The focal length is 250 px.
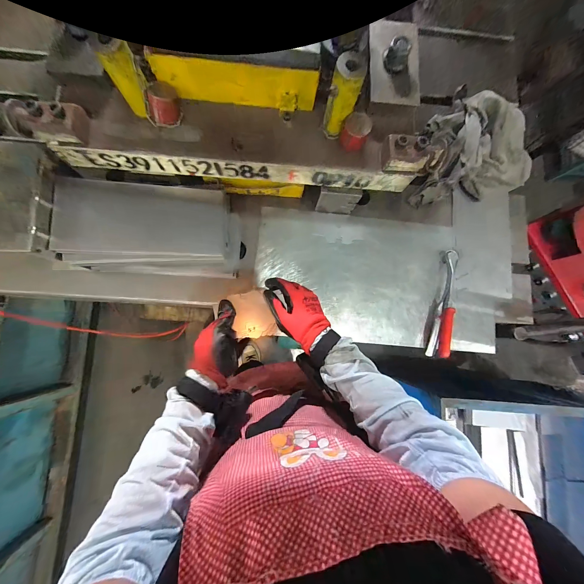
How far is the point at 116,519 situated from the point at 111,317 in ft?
4.776

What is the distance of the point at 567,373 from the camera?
104.1cm

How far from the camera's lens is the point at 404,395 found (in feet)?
1.128

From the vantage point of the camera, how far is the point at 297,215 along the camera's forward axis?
0.531 metres

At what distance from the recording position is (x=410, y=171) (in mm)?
394

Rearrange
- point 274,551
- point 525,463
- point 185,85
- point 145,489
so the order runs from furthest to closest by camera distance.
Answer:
point 525,463
point 185,85
point 145,489
point 274,551

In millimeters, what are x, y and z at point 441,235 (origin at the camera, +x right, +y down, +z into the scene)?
(324, -123, 546)

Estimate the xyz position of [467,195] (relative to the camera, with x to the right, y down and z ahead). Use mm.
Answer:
(377, -208, 541)

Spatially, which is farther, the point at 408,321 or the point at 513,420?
the point at 513,420

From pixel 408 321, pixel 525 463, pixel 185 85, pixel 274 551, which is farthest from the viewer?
pixel 525 463

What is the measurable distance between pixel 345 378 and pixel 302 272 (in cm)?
22.8

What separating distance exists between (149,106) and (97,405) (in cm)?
159.1

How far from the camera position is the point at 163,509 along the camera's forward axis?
26.9cm

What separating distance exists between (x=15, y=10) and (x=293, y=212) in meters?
0.777

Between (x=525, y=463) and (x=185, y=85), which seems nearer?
(x=185, y=85)

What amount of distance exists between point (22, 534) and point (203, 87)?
1.752 m

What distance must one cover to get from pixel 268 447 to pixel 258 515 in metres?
0.118

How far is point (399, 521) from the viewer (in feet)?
0.520

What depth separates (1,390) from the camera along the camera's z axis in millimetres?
913

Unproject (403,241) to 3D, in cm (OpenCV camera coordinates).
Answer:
(23.4, -10.7, 53.2)

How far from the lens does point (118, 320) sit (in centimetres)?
147.5

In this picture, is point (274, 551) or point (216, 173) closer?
point (274, 551)

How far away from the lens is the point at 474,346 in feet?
1.671
